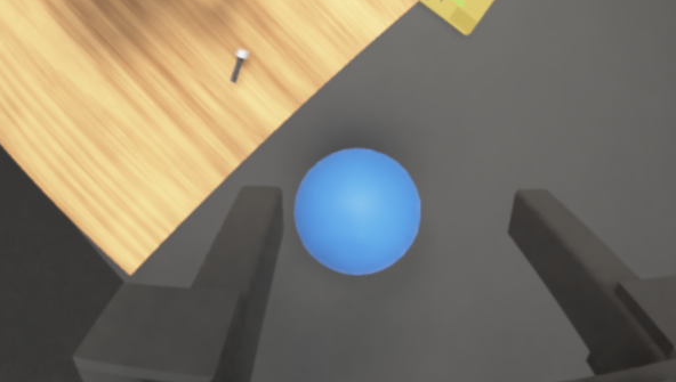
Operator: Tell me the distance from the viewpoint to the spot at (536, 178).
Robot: Its depth is about 252 mm.
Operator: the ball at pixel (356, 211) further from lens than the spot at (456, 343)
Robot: no
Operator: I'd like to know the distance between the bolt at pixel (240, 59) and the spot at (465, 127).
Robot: About 132 mm apart.
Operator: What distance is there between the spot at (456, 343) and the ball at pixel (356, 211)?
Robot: ~172 mm
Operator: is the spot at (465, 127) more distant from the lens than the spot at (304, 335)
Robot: no
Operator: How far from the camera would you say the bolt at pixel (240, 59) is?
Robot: Approximately 220 mm.
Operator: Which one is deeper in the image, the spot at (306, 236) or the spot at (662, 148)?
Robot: Farther: the spot at (662, 148)
